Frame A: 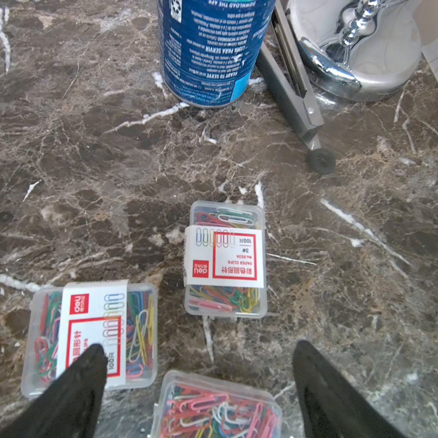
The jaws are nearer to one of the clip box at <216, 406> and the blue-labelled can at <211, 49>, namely the clip box.
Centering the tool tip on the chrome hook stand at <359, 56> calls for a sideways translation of 151 mm to the right.
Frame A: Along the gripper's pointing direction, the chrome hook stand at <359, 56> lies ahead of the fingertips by 213 mm.
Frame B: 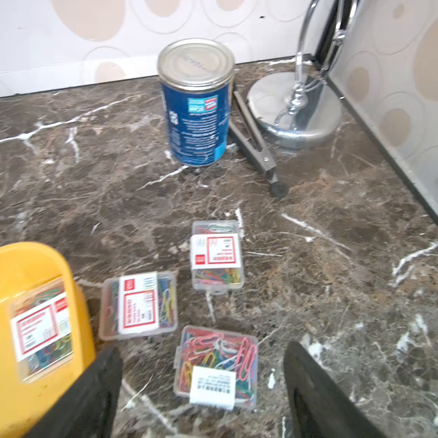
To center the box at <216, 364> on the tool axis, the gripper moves 9 mm to the right and 108 mm down.
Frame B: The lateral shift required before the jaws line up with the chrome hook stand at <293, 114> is 130 mm to the right.
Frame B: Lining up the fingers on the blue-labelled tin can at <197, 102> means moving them 9 mm to the left and 74 mm up.
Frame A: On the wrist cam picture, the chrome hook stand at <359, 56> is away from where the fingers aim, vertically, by 112 mm up.
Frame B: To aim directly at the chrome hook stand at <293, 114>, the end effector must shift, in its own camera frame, up.
